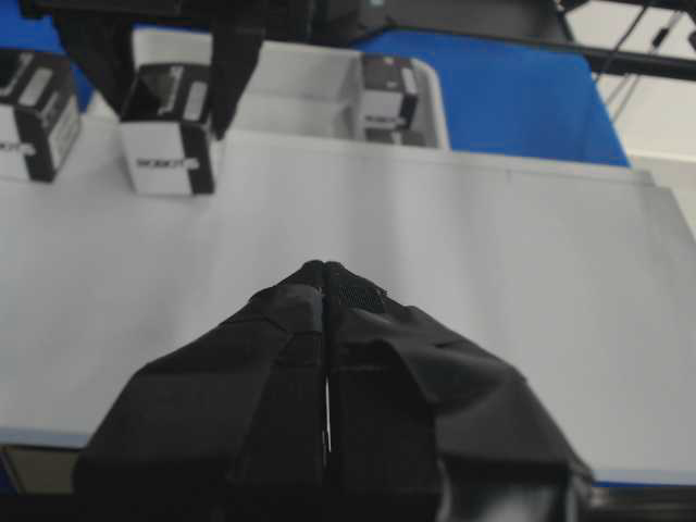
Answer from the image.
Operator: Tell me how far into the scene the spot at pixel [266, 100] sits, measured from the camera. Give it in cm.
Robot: 62.1
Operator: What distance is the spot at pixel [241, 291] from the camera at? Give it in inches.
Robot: 15.0
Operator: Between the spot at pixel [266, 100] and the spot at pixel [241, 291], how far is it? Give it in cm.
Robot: 28.8
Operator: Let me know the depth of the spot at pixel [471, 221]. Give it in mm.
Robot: 443
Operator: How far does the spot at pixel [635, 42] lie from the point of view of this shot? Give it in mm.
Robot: 1523
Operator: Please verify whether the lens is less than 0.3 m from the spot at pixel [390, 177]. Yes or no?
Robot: no
